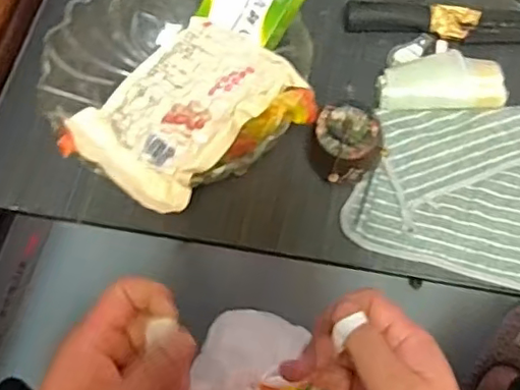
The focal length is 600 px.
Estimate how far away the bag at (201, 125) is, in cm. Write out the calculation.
Edge pixels: (116, 186), (281, 55)
Real size: about 17.7 cm
Size in the image = sqrt((281 - 116)^2 + (186 - 55)^2) = 211 px
Depth = focal length * real size / size in the image = 600 * 17.7 / 211 = 50.3 cm
